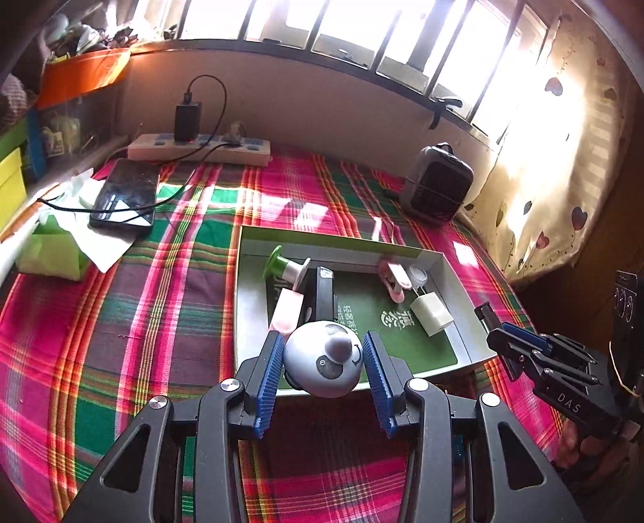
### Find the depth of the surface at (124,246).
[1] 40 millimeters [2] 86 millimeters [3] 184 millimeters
[3]

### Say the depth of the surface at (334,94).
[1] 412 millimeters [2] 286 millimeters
[1]

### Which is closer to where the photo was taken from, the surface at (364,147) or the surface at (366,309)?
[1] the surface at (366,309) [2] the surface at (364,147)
[1]

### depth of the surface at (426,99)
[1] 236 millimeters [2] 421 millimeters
[2]

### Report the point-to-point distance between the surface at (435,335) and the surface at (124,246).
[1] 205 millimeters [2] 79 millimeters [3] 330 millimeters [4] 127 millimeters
[3]

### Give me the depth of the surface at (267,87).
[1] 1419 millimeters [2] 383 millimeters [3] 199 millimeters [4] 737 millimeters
[2]

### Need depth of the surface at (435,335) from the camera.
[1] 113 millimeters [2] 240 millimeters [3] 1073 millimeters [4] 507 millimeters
[2]

